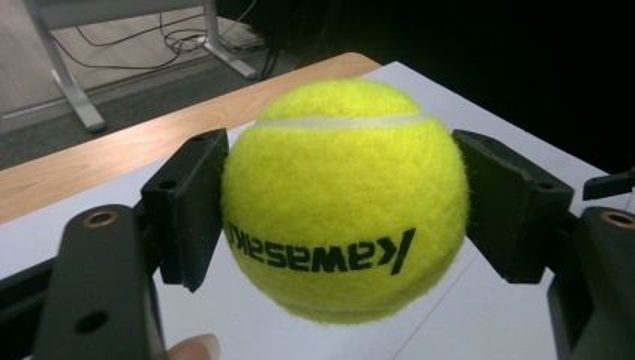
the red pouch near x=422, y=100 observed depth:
red pouch not visible
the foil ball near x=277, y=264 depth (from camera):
not in the image
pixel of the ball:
x=345, y=198
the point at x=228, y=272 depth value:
275 millimeters
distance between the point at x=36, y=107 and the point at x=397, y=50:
1644 millimeters
